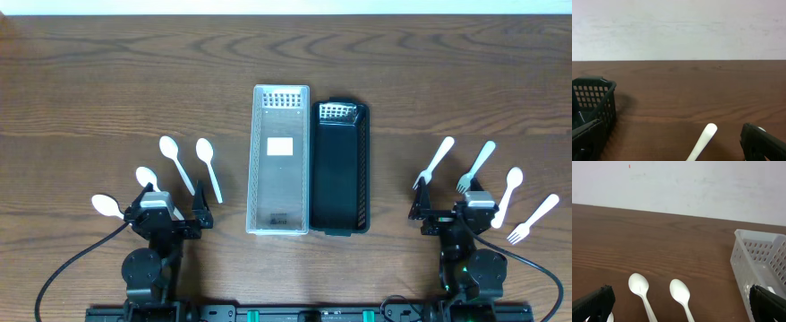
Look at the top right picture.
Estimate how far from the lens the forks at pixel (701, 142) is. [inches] 11.1 inches
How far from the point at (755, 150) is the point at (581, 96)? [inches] 13.9 inches
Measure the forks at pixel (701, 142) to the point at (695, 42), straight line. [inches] 15.7 inches
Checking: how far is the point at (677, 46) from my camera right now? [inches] 22.8 inches
